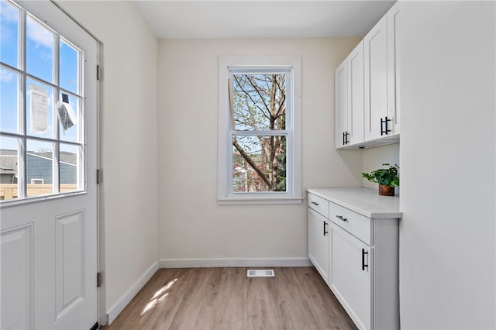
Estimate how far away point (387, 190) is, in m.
2.23
